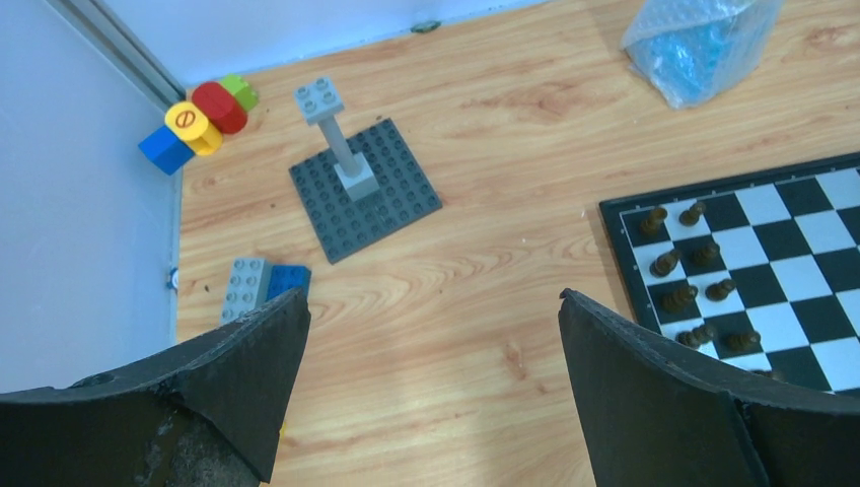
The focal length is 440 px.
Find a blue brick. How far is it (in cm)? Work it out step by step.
Pixel: (165, 149)
Edges: (154, 162), (178, 138)
Size in pixels = √((178 − 154)² + (162 − 138)²) = 34 px
True size ≈ 3.8 cm
Distance from the camera = focal length × true size ÷ size in pixels = 440 × 3.8 ÷ 34 = 49.2 cm
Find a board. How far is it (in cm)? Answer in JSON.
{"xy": [780, 218], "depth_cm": 38.6}
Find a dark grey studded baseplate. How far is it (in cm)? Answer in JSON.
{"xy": [350, 223], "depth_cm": 45.1}
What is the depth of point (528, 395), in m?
0.376
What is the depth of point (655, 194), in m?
0.408
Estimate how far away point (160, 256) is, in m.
0.500
